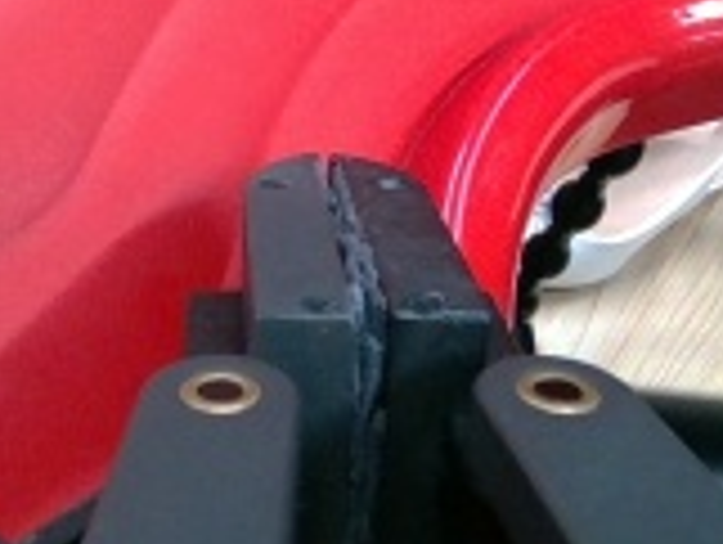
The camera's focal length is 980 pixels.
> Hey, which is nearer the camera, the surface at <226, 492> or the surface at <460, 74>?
surface at <226, 492>
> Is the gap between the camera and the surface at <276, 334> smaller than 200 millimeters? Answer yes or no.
Yes
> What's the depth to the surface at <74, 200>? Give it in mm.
122
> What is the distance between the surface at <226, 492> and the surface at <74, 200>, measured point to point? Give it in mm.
69
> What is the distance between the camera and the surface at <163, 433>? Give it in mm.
69
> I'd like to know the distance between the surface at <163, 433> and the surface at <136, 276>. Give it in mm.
50
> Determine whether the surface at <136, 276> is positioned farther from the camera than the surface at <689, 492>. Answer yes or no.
Yes
